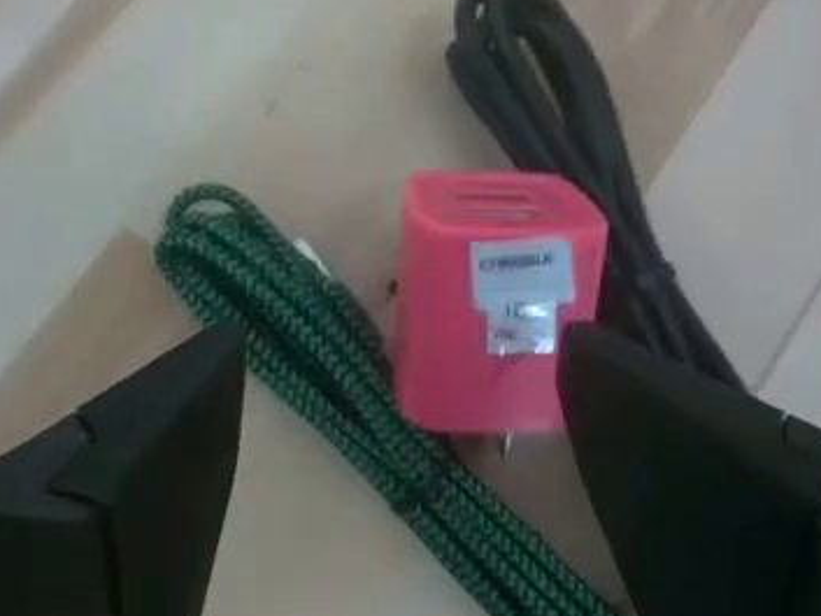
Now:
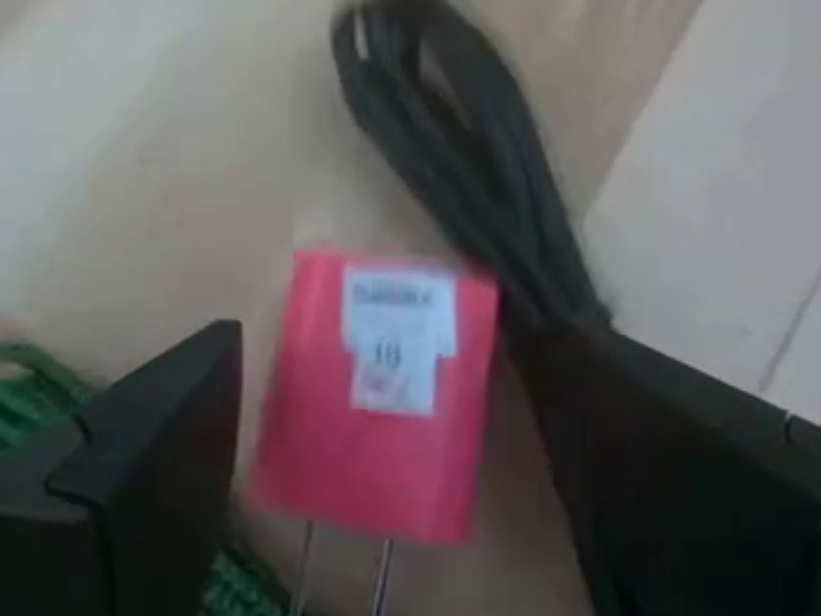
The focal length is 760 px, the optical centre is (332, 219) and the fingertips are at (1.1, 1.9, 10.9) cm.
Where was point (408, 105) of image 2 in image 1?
[518, 82]
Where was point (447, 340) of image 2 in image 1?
[566, 287]
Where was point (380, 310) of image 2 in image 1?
[505, 274]
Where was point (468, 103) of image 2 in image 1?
[564, 84]
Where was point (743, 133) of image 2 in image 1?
[788, 128]
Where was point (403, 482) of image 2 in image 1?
[528, 401]
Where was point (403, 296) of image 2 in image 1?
[525, 261]
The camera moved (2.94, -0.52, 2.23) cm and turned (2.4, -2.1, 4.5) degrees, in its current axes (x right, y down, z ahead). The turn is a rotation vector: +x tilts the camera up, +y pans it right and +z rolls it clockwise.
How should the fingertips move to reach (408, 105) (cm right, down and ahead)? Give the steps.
Match in image 1: (518, 82)
Lens distortion: small
Without the rotation = (518, 82) rotated by (-2.4, 2.1, -4.5) degrees = (536, 98)
Disparity in x = 536 - 408 = 128 px
Pixels from centre = 536 - 332 = 204 px
Depth = (focal length * move right - pixels from centre * move ahead) / disparity = (760 * 2.94 - 204 * 2.23) / 128 = (2234.4 - 454.92) / 128 = 1779.48 / 128 = 13.9 cm
Right of the camera = (x - centre x) * depth / focal length = (408 - 332) * 13.9 / 760 = 1.4 cm
Down from the camera = (y - centre y) * depth / focal length = (105 - 219) * 13.9 / 760 = -2.1 cm
From the fingertips = (right, down, depth) - fingertips = (1.4, -2.1, 13.9) - (1.1, 1.9, 10.9) = (0.3, -4.0, 3.0) cm
Is that point where the fingertips would close? no
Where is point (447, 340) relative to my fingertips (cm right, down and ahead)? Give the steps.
Match in image 1: (566, 287)
Lens distortion: small
Without the rotation = (566, 287) rotated by (-2.4, 2.1, -4.5) degrees = (604, 300)
Disparity in x = 604 - 447 = 157 px
Pixels from centre = 604 - 332 = 272 px
Depth = (focal length * move right - pixels from centre * move ahead) / disparity = (760 * 2.94 - 272 * 2.23) / 157 = (2234.4 - 606.56) / 157 = 1627.84 / 157 = 10.4 cm
Right of the camera = (x - centre x) * depth / focal length = (447 - 332) * 10.4 / 760 = 1.6 cm
Down from the camera = (y - centre y) * depth / focal length = (340 - 219) * 10.4 / 760 = 1.7 cm
From the fingertips = (right, down, depth) - fingertips = (1.6, 1.7, 10.4) - (1.1, 1.9, 10.9) = (0.5, -0.2, -0.5) cm
Is that point where the fingertips would close? yes
